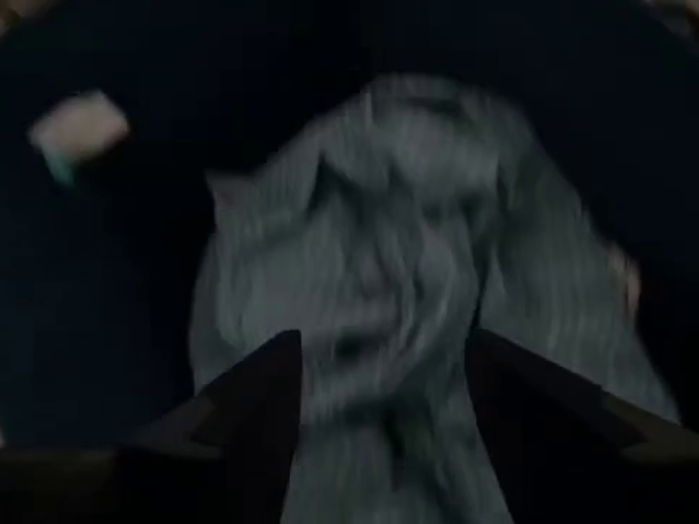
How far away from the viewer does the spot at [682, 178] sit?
8.6 in

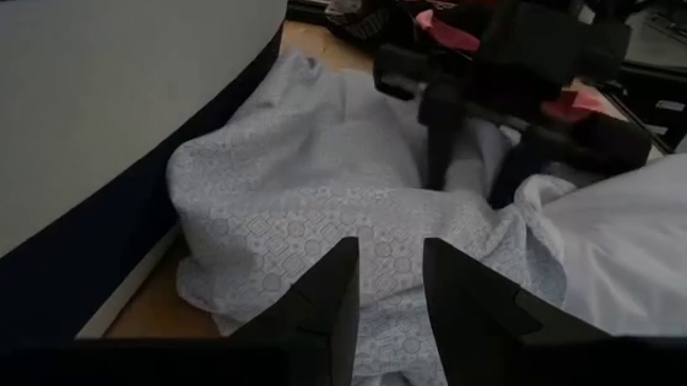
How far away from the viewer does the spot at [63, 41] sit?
3.8 in

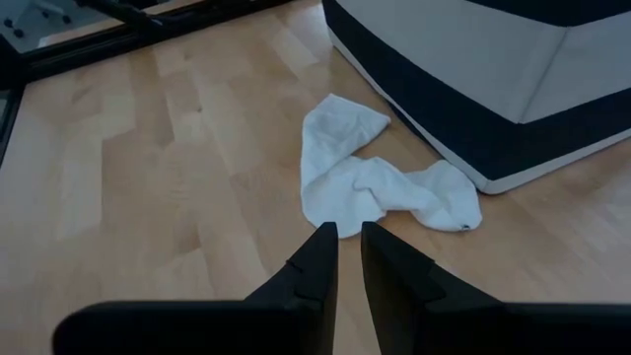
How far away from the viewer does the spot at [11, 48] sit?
20.2 in

